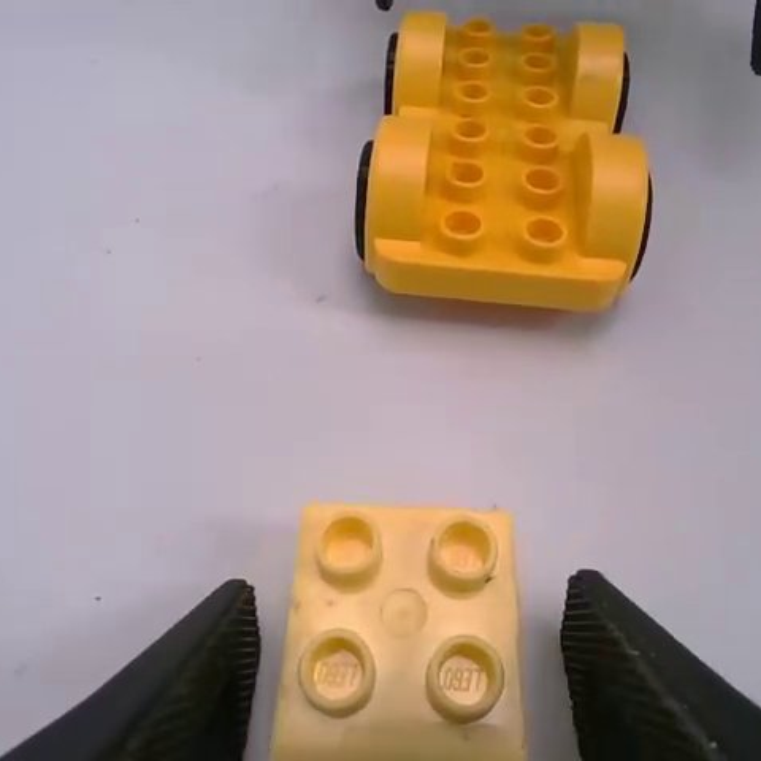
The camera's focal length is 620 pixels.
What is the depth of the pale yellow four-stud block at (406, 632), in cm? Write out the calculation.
Real span ~ 3.1 cm
Endpoints: (286, 632), (517, 632)
Span in the image = 517 - 286 = 231 px
Distance = focal length * real span / span in the image = 620 * 3.1 / 231 = 8.3 cm
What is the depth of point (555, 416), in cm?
12.6
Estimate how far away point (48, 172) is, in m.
0.163
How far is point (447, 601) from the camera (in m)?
0.084
